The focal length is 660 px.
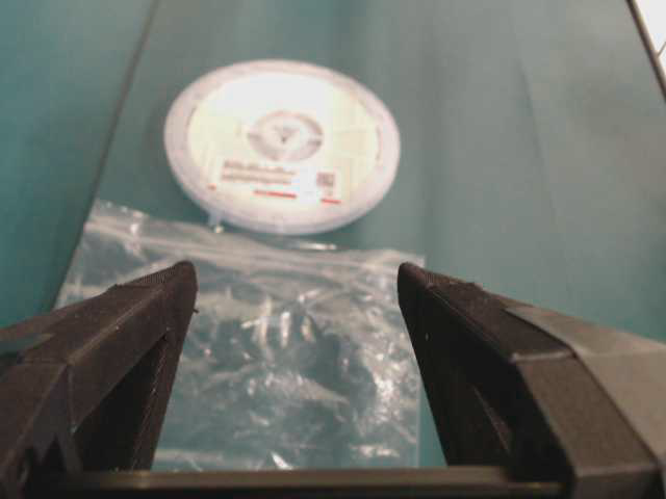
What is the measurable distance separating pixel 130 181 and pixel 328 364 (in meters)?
0.202

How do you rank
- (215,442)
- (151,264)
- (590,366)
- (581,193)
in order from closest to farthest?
(590,366) → (215,442) → (151,264) → (581,193)

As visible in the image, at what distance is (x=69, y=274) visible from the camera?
0.435 meters

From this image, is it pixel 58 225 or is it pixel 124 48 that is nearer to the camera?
pixel 58 225

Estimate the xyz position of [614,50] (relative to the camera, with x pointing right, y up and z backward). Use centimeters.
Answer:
(29.1, 19.4, -65.4)

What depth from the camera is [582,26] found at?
67.2 centimetres

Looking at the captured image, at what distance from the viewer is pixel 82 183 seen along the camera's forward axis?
482 millimetres

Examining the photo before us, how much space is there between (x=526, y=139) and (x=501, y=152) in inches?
1.20

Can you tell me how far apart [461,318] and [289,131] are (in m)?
0.425

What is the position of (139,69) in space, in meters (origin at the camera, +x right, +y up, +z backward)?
(-0.154, 0.150, -0.562)

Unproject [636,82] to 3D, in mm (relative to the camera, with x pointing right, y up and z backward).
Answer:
(300, 155, -628)

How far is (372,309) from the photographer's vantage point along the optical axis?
1.455 feet

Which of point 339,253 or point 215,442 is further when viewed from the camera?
point 339,253

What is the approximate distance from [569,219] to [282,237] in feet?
0.739

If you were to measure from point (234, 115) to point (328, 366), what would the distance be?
222mm

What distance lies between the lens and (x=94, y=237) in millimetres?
454

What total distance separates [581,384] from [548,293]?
411 millimetres

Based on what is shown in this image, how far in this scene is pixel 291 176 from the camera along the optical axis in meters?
0.494

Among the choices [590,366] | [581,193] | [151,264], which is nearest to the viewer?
[590,366]

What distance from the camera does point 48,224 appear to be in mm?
457

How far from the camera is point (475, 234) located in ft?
1.623

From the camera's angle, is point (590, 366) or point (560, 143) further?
point (560, 143)

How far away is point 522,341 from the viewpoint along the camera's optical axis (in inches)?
3.68
